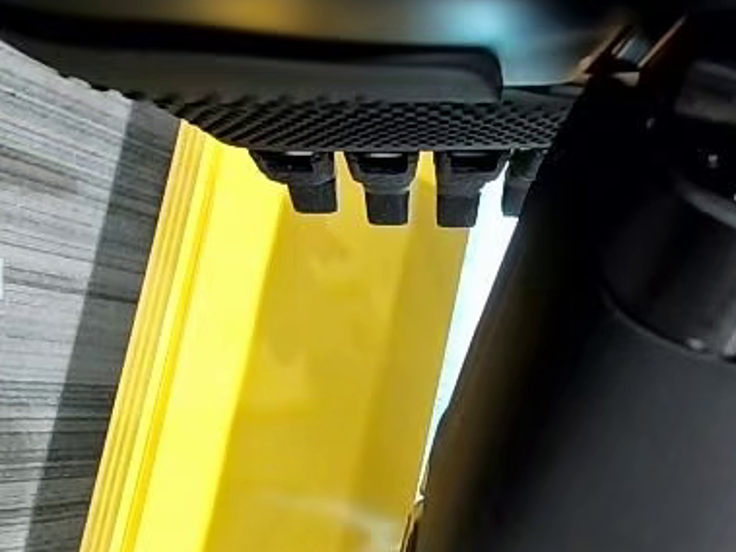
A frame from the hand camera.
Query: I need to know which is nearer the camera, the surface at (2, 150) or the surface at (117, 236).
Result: The surface at (2, 150).
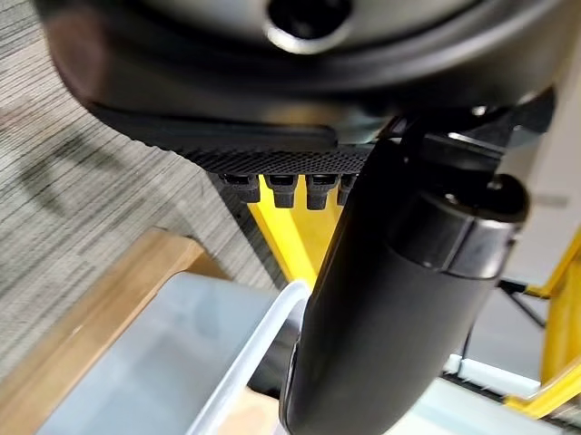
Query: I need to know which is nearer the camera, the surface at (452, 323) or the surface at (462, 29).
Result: The surface at (462, 29).
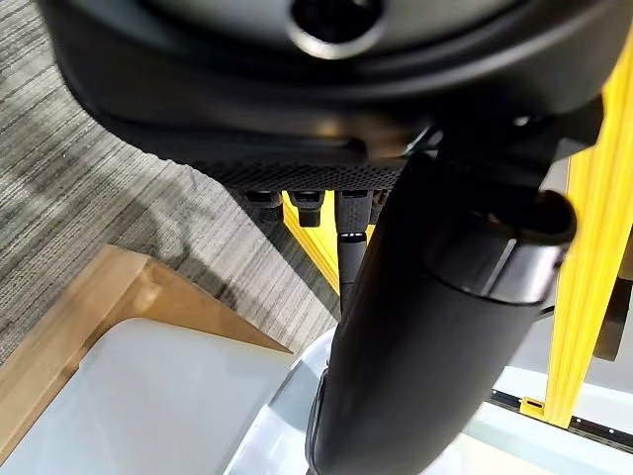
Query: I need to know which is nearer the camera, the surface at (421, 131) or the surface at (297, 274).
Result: The surface at (421, 131).
